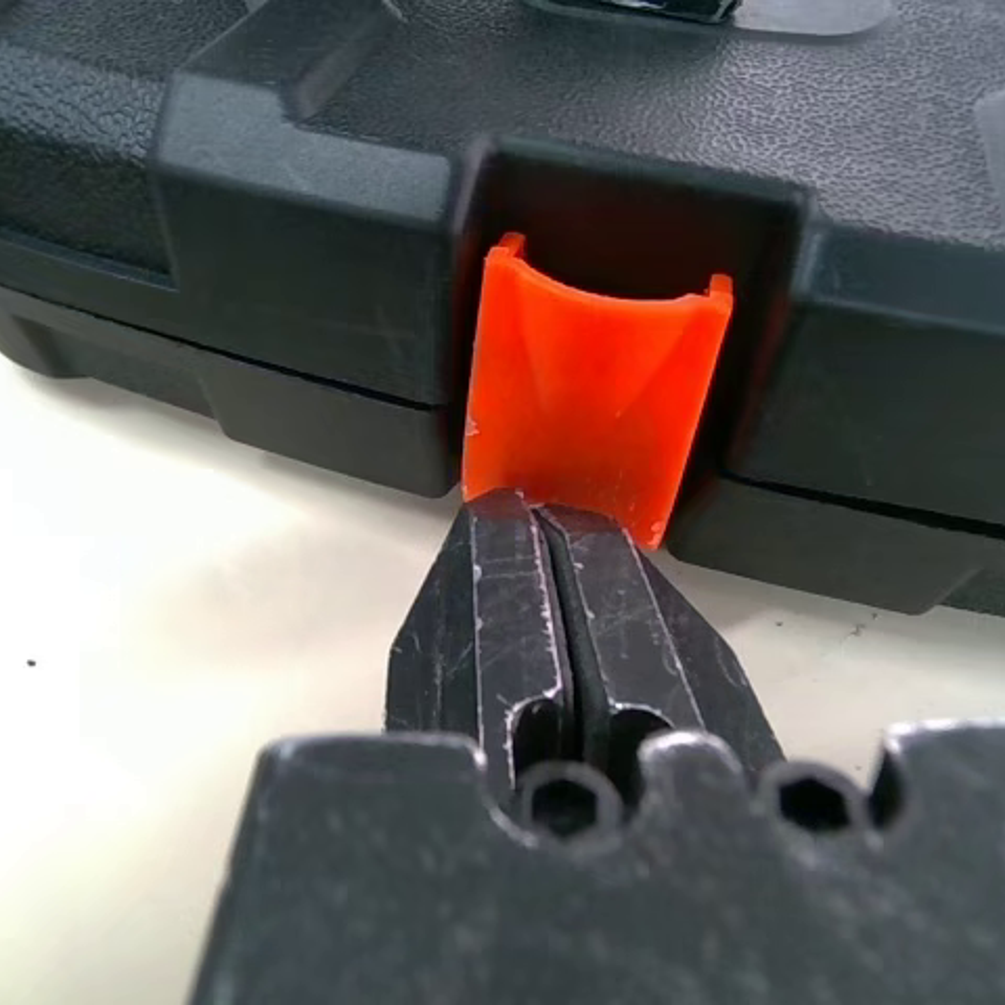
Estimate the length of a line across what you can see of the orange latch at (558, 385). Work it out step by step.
Real size ≈ 2.6 cm
Edge pixels: (473, 369), (699, 414)
Size in the image = √((699 - 473)² + (414 - 369)²) = 230 px
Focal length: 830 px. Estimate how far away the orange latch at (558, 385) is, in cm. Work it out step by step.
Depth = focal length × real size / size in the image = 830 × 2.6 / 230 = 9.4 cm
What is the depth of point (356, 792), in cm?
5.0
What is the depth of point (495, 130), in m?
0.087
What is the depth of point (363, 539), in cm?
13.0
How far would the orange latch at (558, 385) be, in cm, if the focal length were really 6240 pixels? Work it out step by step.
Depth = focal length × real size / size in the image = 6240 × 2.6 / 230 = 70.5 cm
